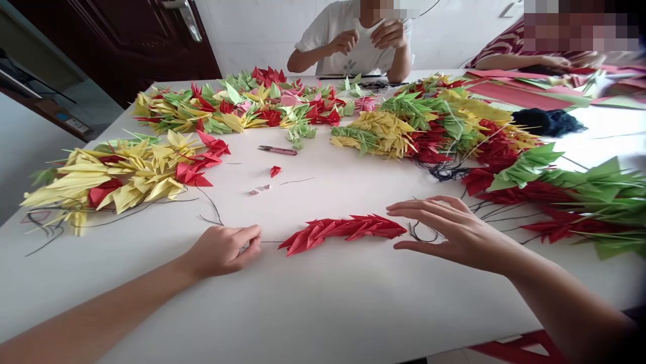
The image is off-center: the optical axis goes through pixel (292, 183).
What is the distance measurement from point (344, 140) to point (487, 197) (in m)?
0.33

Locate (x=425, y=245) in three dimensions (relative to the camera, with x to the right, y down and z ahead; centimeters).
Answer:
(17.4, 10.8, 20.8)

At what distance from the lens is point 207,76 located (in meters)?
1.23

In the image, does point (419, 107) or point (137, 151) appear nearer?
point (419, 107)

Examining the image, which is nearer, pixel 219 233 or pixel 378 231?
pixel 219 233

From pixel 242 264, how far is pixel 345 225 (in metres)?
0.16

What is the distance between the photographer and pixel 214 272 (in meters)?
0.20

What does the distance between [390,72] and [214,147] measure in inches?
34.02

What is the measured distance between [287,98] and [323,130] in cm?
18.7

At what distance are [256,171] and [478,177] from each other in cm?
47.6

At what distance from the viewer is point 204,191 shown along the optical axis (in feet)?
1.09

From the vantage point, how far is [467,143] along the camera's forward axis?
0.38 meters

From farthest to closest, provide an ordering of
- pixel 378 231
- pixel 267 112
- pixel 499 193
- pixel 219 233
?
pixel 267 112 → pixel 499 193 → pixel 378 231 → pixel 219 233

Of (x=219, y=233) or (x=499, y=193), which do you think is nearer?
(x=219, y=233)

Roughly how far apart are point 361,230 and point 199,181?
0.34 metres

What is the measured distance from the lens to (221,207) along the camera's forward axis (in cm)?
30.6

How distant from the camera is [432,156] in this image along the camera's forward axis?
36.2 centimetres

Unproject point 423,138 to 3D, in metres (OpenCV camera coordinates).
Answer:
(0.301, -0.134, 0.366)

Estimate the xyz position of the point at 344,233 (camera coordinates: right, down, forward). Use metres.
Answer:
(0.083, 0.107, 0.254)

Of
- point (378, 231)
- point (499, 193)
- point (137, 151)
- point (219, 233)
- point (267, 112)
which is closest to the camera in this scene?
point (219, 233)

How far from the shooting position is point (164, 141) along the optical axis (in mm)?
442

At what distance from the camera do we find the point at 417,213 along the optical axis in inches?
7.85

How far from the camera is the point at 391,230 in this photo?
0.25 metres
